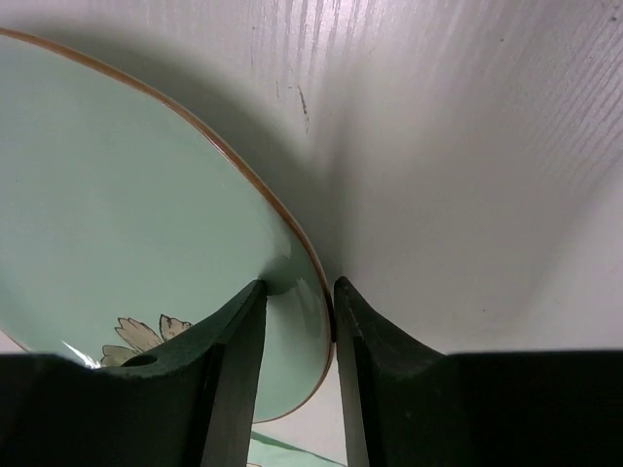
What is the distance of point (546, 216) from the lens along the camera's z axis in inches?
4.63

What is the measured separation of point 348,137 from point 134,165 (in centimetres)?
7.7

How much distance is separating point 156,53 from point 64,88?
0.113 ft

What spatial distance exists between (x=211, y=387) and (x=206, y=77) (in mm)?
92

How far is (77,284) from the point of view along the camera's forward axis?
0.627 ft

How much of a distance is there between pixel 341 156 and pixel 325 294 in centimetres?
5.3

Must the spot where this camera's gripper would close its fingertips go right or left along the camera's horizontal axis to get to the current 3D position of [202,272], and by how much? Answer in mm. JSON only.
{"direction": "left", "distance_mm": 41}

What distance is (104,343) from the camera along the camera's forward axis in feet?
0.712

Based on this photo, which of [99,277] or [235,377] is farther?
[99,277]

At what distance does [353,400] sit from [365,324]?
0.021 m

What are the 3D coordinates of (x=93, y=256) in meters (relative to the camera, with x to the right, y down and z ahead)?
(-0.100, 0.009, 0.174)

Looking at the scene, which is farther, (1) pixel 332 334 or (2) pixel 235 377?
(1) pixel 332 334

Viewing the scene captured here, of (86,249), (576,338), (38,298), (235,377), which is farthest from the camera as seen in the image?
(38,298)

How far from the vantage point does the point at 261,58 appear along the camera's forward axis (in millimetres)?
112

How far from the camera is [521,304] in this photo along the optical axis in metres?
0.138

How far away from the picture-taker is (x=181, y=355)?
0.077 meters

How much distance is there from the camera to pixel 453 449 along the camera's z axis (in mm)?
32

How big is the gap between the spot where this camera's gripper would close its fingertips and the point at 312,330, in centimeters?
2.3

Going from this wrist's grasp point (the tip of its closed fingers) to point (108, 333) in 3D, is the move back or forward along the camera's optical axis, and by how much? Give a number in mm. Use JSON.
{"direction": "forward", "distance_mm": 60}

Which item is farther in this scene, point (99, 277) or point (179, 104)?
point (99, 277)

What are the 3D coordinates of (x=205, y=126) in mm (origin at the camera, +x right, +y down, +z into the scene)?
(-35, -35, 124)

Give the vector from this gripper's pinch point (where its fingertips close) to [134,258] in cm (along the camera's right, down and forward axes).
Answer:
(-7.3, -1.0, 1.8)

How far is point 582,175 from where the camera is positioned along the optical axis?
0.108 meters

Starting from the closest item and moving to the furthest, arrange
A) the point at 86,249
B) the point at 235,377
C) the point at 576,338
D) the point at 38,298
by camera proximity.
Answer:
the point at 235,377, the point at 576,338, the point at 86,249, the point at 38,298

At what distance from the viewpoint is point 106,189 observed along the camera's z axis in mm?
148

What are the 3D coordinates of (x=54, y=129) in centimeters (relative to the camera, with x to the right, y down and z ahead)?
(-9.3, -3.8, 13.7)

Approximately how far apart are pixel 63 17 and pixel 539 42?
5.43 inches
